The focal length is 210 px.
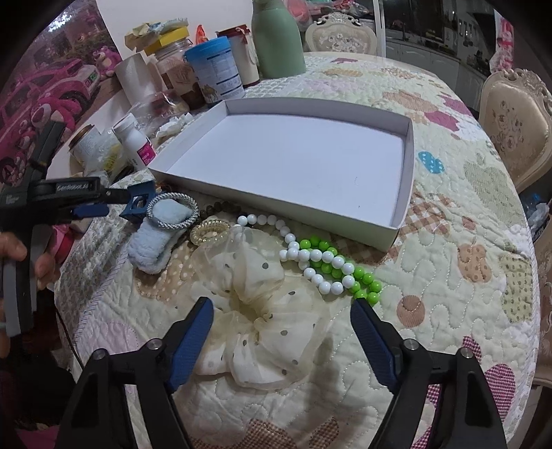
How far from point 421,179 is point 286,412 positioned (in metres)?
0.27

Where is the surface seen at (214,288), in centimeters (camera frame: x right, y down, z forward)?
(-4.6, 3.1, 14.6)

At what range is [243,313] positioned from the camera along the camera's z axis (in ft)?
0.46

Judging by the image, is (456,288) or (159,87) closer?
(456,288)

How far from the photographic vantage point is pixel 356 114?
0.26 meters

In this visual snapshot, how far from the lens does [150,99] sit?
1.170 feet

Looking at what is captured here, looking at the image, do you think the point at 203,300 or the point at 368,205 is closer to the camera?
the point at 203,300

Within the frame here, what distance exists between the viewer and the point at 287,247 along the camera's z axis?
7.49 inches

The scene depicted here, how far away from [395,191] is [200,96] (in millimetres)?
530

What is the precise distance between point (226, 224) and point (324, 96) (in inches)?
13.39

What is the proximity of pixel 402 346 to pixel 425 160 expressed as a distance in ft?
0.83

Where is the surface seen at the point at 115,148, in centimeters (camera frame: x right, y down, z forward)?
(-36.0, -21.5, 33.5)

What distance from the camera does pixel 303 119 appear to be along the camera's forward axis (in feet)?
0.97

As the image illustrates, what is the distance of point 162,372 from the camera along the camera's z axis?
2.30 inches

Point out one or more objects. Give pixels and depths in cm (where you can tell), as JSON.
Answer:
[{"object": "green bead string", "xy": [358, 273]}, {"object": "silver braided bangle", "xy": [173, 211]}, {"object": "cream dotted organza scrunchie", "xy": [255, 301], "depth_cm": 13.6}, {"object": "clear coil tie", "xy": [210, 231]}, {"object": "white bead string", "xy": [311, 256]}, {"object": "box", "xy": [404, 207], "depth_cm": 15.1}]

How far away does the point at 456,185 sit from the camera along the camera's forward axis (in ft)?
0.61

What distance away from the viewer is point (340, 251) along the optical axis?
178 millimetres

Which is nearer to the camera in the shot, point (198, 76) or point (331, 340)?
point (331, 340)
